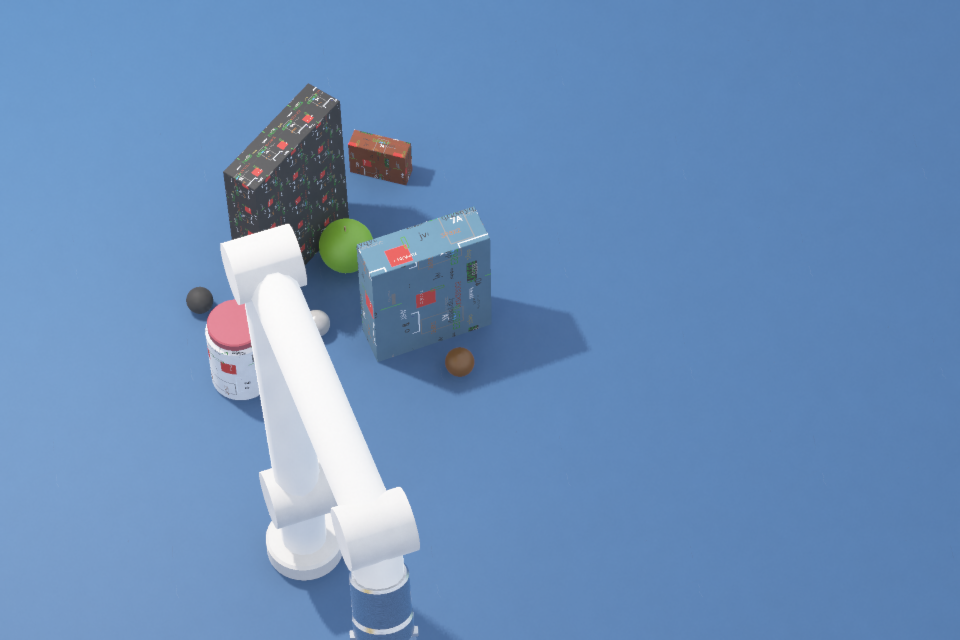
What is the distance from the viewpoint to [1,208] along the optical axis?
16.048 feet

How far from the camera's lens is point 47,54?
5.06 m

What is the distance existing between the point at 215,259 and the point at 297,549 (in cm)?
55.1

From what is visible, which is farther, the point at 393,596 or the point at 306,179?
the point at 306,179

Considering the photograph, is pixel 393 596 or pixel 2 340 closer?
pixel 393 596

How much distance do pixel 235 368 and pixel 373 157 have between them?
447 millimetres

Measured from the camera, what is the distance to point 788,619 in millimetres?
4469

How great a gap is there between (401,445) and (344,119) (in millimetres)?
601

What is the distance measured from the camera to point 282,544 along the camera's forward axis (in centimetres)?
450.8

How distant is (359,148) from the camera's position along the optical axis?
4.87 metres

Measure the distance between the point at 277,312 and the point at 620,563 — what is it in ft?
2.46

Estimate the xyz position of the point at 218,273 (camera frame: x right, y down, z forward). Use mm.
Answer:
(-387, -69, 4817)

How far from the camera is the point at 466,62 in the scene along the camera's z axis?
5.04 meters

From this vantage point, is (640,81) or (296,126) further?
(640,81)

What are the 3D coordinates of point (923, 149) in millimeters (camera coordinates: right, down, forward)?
(673, -259, 4933)

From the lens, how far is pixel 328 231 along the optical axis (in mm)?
4775

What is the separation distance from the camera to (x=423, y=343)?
4.73m

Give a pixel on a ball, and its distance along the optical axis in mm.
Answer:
[199,300], 4746 mm
